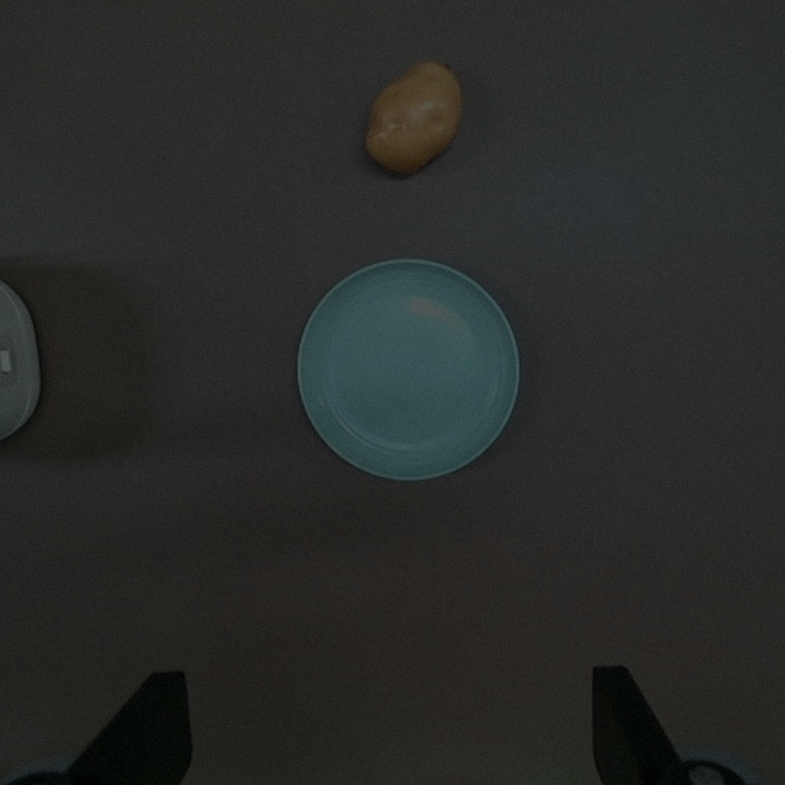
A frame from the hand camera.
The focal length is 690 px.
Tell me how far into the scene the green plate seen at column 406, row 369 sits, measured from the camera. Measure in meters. 0.623 m
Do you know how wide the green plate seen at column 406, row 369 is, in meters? 0.200 m
